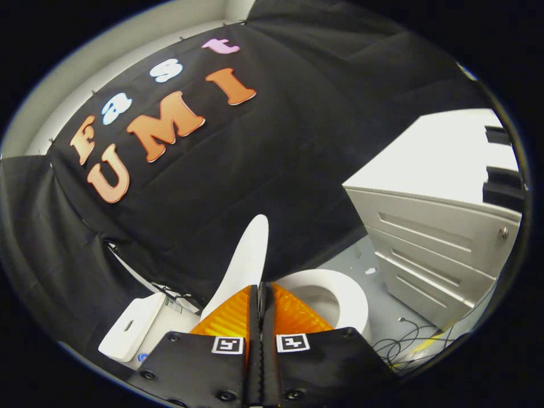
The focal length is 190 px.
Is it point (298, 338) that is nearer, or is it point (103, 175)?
point (298, 338)

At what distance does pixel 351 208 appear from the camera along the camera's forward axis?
1070mm

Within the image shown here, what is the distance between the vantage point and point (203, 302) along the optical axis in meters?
1.186

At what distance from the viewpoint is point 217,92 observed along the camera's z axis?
788mm

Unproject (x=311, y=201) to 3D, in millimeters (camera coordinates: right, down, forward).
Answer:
(218, -17, 1012)

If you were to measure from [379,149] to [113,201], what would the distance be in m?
1.704

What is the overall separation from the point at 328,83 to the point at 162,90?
0.968 metres

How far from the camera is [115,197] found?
2.746ft

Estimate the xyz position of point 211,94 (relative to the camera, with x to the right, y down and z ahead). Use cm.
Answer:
(-30.9, -67.5, 78.5)

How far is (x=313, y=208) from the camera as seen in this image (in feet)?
3.361

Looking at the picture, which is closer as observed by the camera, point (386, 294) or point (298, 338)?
point (298, 338)

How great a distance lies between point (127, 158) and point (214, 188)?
57.3 centimetres

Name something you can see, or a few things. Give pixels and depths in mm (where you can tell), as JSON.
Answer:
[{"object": "white toilet", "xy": [340, 294]}, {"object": "draped black cloth wall", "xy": [289, 169], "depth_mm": 949}, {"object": "white drawer cabinet", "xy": [436, 250]}, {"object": "grey floor", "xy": [345, 260], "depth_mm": 927}]

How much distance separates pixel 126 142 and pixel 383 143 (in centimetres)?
154.4

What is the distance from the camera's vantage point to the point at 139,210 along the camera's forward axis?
34.55 inches

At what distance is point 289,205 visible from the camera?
0.997 metres

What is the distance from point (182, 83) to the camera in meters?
0.734

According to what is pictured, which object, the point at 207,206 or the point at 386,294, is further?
the point at 207,206
